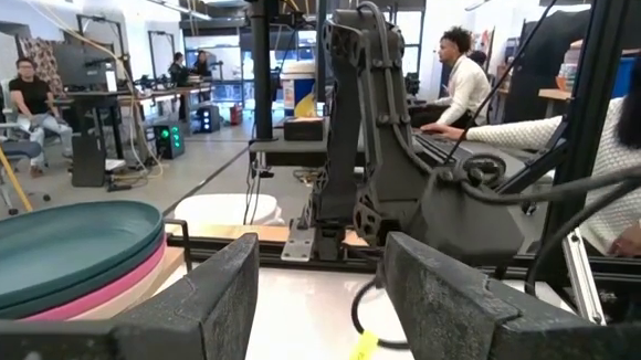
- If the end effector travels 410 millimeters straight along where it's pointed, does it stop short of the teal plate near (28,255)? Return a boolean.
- False
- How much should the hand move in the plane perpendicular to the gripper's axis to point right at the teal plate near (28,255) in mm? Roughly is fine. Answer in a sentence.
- 259 millimeters to the left and 115 millimeters down should do it.
